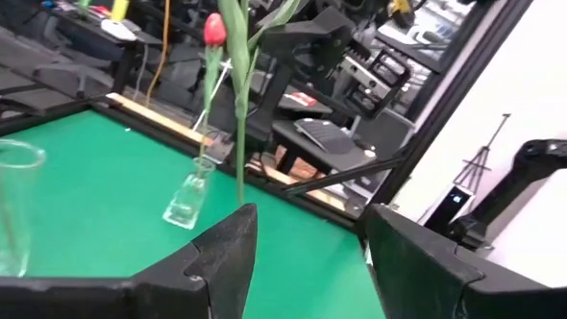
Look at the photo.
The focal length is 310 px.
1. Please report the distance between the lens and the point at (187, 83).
approximately 348.5 cm
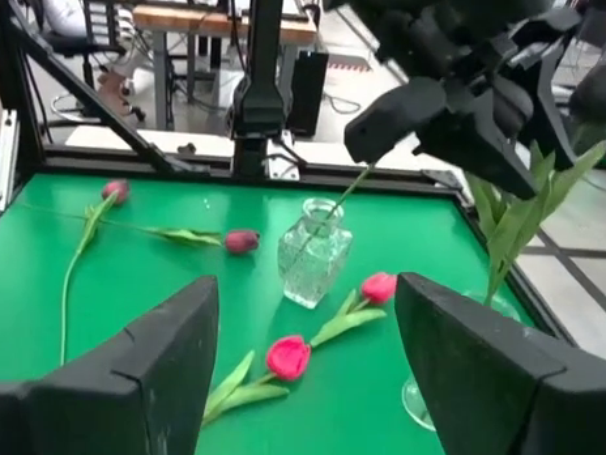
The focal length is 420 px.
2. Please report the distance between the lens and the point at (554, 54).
approximately 30.3 cm
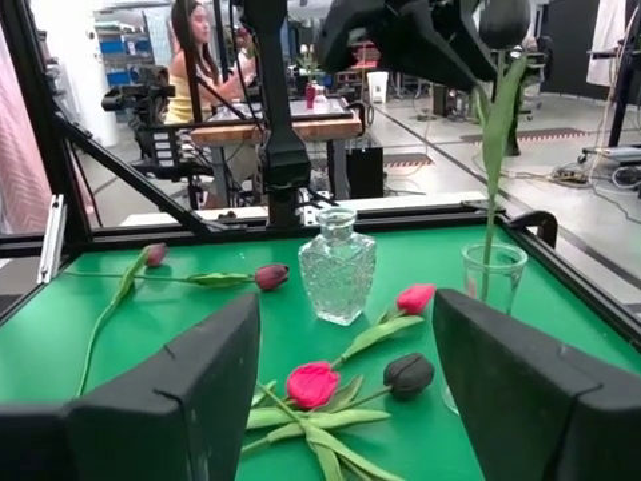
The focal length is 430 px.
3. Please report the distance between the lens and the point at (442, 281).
approximately 57.7 cm
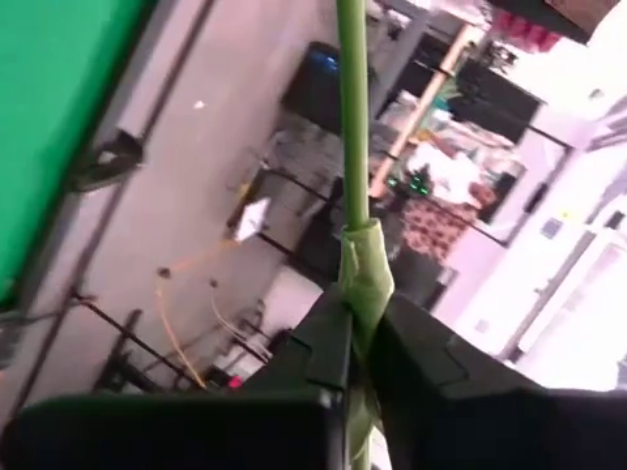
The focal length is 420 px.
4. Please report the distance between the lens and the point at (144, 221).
approximately 214.2 cm
